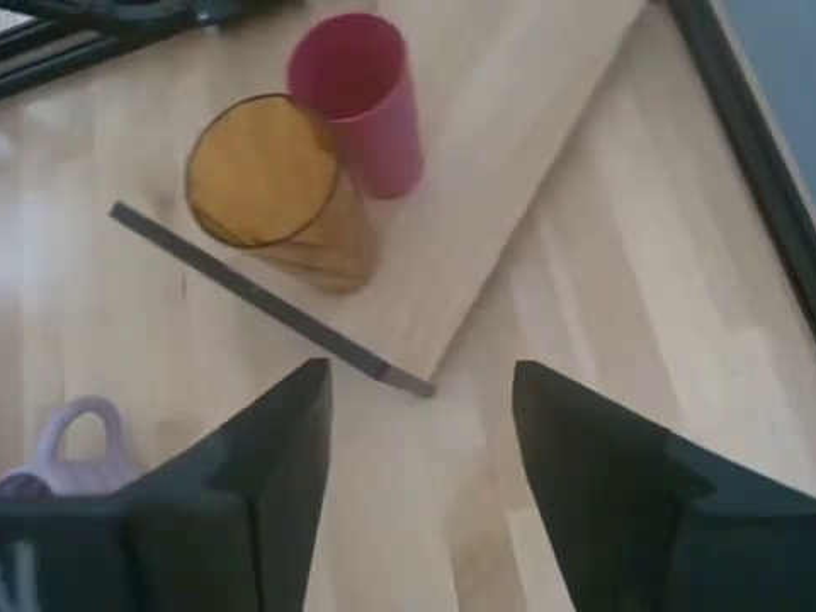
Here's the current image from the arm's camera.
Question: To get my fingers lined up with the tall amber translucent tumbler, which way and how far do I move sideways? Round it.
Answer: 7 cm to the left

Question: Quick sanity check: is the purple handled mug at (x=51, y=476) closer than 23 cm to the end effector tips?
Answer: No

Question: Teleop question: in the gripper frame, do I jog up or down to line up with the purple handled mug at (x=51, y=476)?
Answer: Down

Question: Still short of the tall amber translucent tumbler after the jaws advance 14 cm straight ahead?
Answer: Yes

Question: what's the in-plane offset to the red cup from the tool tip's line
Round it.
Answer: 2 cm to the left; 7 cm up

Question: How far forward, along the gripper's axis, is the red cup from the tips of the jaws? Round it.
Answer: Around 29 cm

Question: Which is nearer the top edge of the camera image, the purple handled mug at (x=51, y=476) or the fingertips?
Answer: The fingertips

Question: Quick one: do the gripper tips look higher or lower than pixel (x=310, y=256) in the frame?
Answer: Lower

